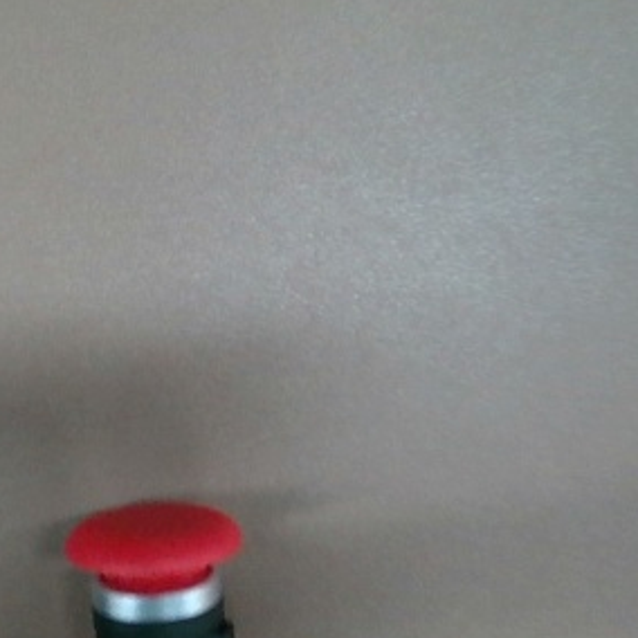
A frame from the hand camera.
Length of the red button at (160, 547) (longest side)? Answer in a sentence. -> At full length, the red button at (160, 547) measures close to 1.5 in.
